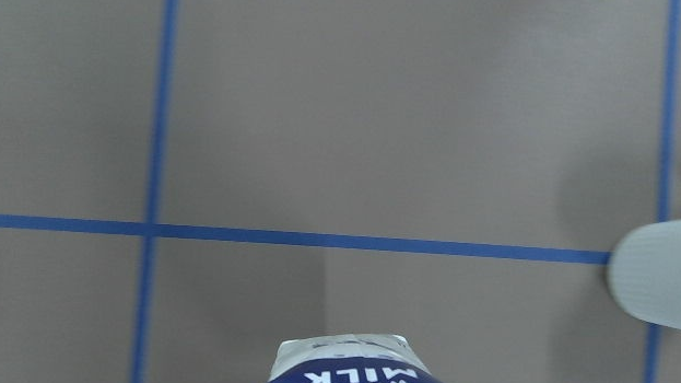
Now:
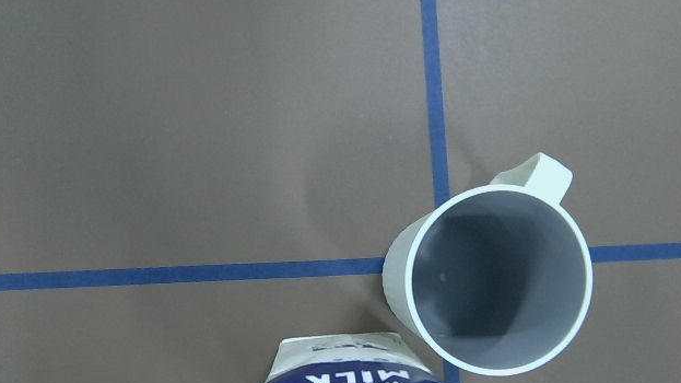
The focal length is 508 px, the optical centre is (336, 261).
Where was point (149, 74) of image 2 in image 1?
[461, 91]
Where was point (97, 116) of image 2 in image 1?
[419, 120]
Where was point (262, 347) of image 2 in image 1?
[526, 311]
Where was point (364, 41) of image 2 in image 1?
[629, 81]
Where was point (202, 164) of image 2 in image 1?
[495, 165]
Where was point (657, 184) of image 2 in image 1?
out of view
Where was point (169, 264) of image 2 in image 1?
[462, 239]
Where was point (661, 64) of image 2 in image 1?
out of view
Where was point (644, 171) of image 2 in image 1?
out of view
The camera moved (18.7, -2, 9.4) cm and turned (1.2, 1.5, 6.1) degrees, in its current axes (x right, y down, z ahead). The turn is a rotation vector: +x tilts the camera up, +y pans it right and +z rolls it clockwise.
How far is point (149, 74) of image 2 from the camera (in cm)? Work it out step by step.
In image 1: (461, 91)
Lens distortion: small
With the camera's turn undone = (461, 91) rotated by (-1.2, -1.5, -6.1) degrees = (428, 92)
Parallax in x = 428 − 149 = 279 px
Pixels from centre = 428 − 336 = 92 px
Depth = (focal length × move right − pixels from centre × move ahead) ÷ parallax = (508 × 18.7 − 92 × 9.4) ÷ 279 = (9499.6 − 864.8) ÷ 279 = 8634.8 ÷ 279 = 30.9 cm
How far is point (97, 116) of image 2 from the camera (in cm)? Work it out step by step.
In image 1: (419, 120)
Lens distortion: small
With the camera's turn undone = (419, 120) rotated by (-1.2, -1.5, -6.1) degrees = (390, 125)
Parallax in x = 390 − 97 = 293 px
Pixels from centre = 390 − 336 = 54 px
Depth = (focal length × move right − pixels from centre × move ahead) ÷ parallax = (508 × 18.7 − 54 × 9.4) ÷ 293 = (9499.6 − 507.6) ÷ 293 = 8992 ÷ 293 = 30.7 cm
